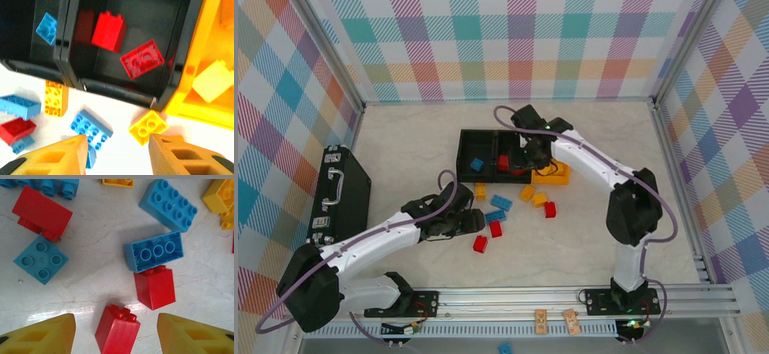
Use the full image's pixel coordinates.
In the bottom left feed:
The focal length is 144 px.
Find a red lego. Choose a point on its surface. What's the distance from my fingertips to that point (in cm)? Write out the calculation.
Where the fingertips would meet: pixel (116, 321), depth ≈ 9.3 cm
Red lego: pixel (117, 329), depth ≈ 14.0 cm
Forward = object depth − fingertip depth = 14.0 − 9.3 = 4.7 cm
Right of the fingertips ≈ 0.1 cm
Down from the fingertips ≈ 2.6 cm
Distance = √(forward² + right² + down²) = √(4.7² + 0.1² + 2.6²) = 5.4 cm
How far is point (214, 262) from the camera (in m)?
0.22
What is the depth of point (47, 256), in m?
0.12
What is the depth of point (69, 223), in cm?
14.4
